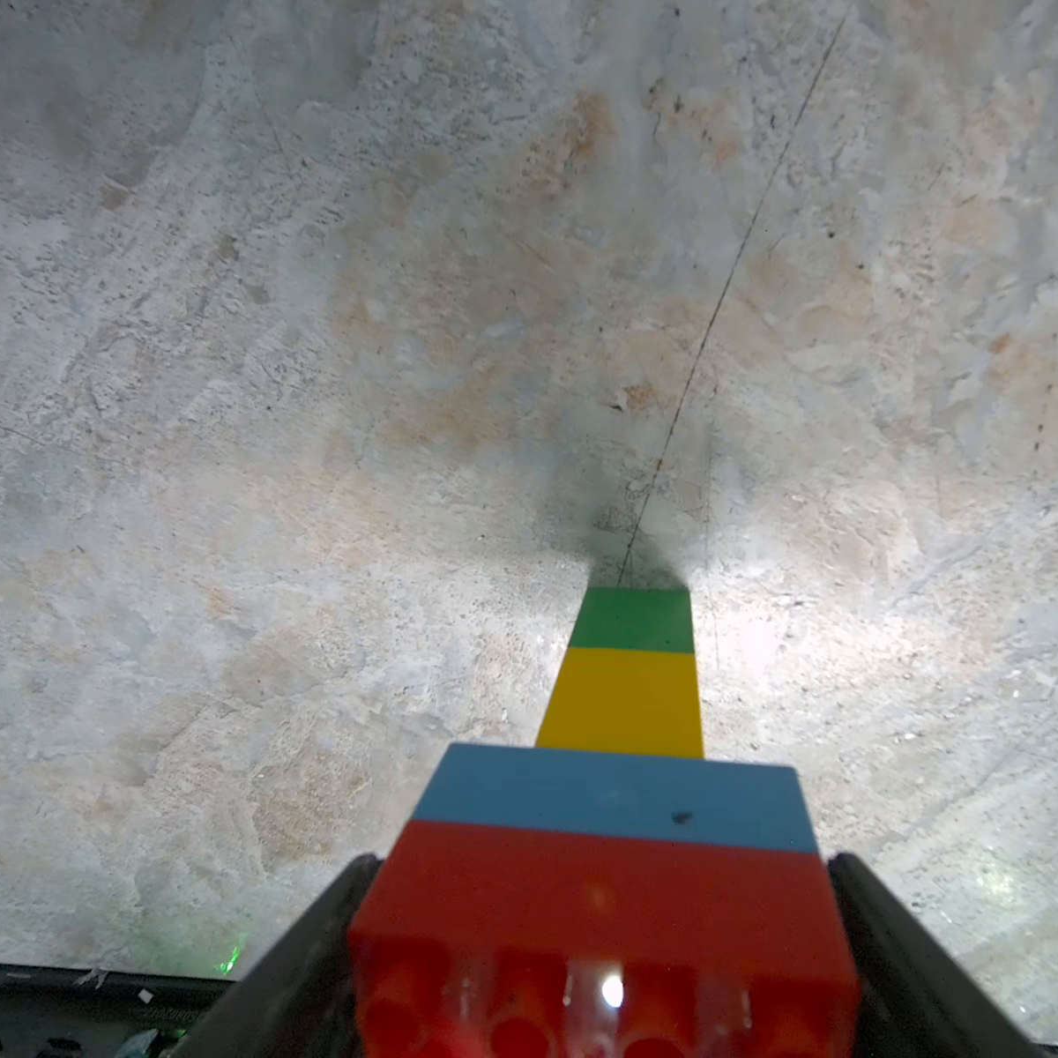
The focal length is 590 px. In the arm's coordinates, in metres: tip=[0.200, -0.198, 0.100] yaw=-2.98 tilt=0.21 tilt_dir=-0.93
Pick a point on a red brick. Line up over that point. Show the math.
Red brick: pixel (599, 905)
Going straight down, the gripper lands at: (605, 877)
Gap right in the picture ≈ 0.001 m
Gap up in the picture ≈ 0.012 m, ignoring height (the point only appears below the landing spot because of the viewpoint)
Picture right, in the arm's axes = (cos(yaw), sin(yaw)) = (cos(-2.98), sin(-2.98)) = (-0.987, -0.161)
Picture up, in the arm's axes = (-sin(yaw), cos(yaw)) = (0.161, -0.987)
Move = gap right · picture right + gap up · picture up = 0.001 · (-0.987, -0.161) + 0.012 · (0.161, -0.987) = (0.001, -0.012) m
Goal = tip + move = (0.200, -0.198) + (0.001, -0.012) = (0.201, -0.210) m
Distance to move = √(0.001² + (-0.012)²) = 0.012 m
Lined up to begin with (within 0.02 m)? 0.012 < 0.02, so yes
